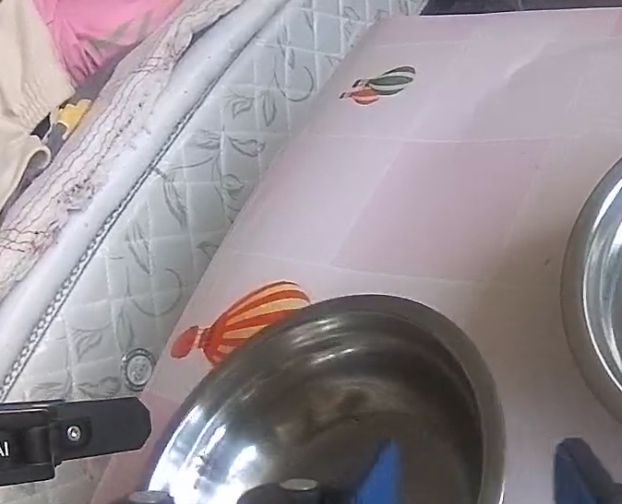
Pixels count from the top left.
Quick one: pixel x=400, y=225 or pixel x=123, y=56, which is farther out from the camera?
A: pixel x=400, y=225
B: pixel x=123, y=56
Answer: B
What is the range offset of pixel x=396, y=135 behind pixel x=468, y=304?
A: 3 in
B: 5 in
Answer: B
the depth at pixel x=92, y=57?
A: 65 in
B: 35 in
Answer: B
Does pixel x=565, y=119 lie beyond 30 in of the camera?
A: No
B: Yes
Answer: A
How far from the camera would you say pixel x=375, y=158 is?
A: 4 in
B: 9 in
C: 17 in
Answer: C
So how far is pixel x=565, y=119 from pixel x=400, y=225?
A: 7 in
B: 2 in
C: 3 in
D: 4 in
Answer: D
